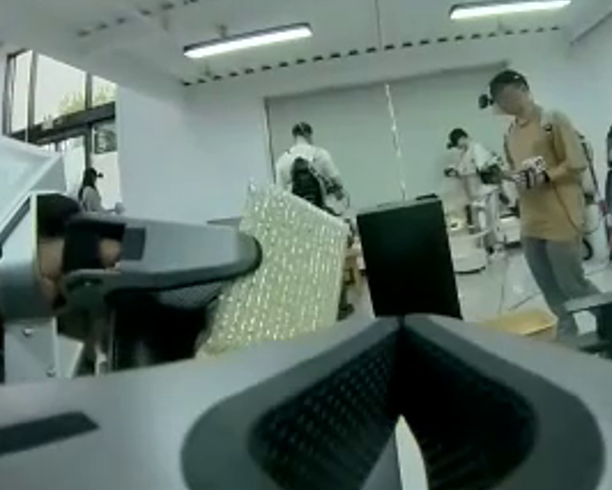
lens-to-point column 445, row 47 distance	12.2 ft
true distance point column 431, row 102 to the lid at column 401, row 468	14.3 ft
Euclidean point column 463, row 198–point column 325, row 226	14.4 ft
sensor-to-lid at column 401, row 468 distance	1.6 ft
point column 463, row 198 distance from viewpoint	13.5 ft
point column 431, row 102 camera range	13.1 ft
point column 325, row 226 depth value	0.8 ft
